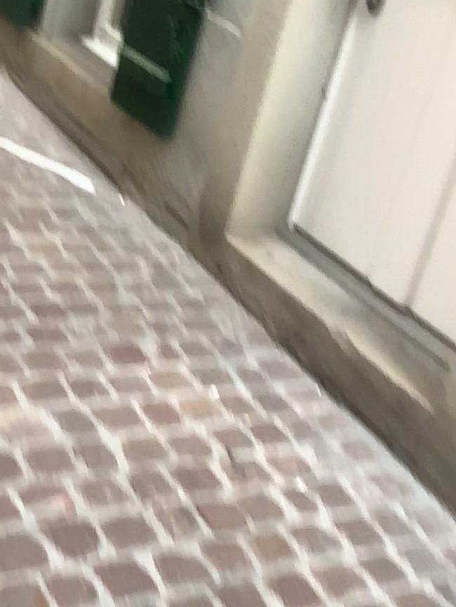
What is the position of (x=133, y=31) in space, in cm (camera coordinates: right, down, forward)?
(-28, -81, 334)

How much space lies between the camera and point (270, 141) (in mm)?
3013

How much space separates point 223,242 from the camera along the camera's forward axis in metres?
3.09

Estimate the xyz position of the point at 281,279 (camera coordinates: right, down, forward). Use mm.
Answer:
(137, -63, 2894)

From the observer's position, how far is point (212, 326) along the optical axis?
2.84 metres

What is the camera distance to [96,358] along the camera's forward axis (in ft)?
8.37

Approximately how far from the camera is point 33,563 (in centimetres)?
189

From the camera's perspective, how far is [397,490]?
2429 millimetres

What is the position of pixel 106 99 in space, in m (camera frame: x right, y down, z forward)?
(-0.39, -0.67, 3.67)

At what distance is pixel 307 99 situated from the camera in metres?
3.01

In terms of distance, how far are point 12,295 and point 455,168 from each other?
1.09 m

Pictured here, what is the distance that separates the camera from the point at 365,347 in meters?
2.67

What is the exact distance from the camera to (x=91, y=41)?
3967mm
